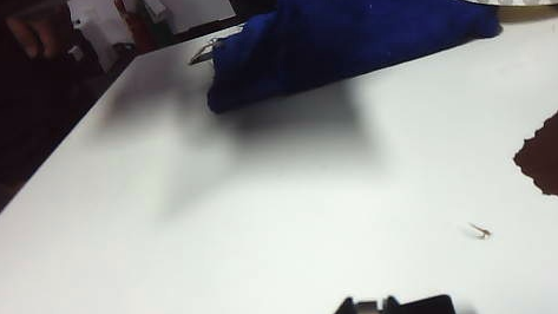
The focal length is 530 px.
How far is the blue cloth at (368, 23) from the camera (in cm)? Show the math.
True size ≈ 19.5 cm
Edge pixels: (215, 65), (456, 0)
Size in pixels = sqrt((456 - 215)^2 + (65 - 0)^2) = 250 px
Distance = focal length * true size / size in pixels = 530 * 19.5 / 250 = 41.3 cm
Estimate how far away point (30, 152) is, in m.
0.803
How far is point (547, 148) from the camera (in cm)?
23.9
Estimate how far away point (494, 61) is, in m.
0.321
